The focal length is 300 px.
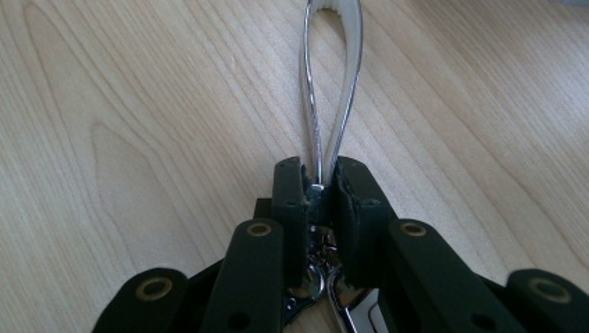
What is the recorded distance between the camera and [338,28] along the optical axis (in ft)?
0.40

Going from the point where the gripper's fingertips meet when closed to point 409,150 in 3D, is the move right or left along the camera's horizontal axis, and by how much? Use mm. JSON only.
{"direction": "right", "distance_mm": 35}

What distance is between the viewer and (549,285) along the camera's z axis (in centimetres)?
5.5

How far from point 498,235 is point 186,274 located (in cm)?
11.5

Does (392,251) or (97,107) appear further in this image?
(97,107)

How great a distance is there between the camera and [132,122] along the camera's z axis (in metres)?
0.11

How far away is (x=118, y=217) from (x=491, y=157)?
0.463ft

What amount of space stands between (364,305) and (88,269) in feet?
0.32

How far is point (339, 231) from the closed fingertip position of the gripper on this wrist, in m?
0.03

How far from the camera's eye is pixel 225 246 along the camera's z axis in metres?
0.11

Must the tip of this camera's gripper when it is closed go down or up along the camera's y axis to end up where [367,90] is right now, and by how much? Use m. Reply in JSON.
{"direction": "up", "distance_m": 0.036}

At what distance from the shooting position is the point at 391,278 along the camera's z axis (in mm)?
72

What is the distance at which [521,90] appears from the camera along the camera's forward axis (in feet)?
0.39

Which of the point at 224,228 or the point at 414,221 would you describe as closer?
the point at 414,221

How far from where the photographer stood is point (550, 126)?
11.7cm

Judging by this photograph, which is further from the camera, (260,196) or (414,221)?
(260,196)

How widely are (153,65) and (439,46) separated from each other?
0.11m

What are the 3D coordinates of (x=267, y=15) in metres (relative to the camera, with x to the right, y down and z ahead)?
(-0.011, -0.061, 0.121)

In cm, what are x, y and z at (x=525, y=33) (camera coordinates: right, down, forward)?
(9.4, -5.4, 12.2)

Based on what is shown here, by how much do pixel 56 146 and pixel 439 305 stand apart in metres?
0.13

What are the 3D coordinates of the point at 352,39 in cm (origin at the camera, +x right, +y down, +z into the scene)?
(2.3, -5.0, 11.9)

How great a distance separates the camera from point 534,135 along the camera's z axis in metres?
0.12

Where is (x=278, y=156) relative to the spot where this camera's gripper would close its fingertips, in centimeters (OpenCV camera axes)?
(-1.5, -1.0, 0.2)

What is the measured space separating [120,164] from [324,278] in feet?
0.28

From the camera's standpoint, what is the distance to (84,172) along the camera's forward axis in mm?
111
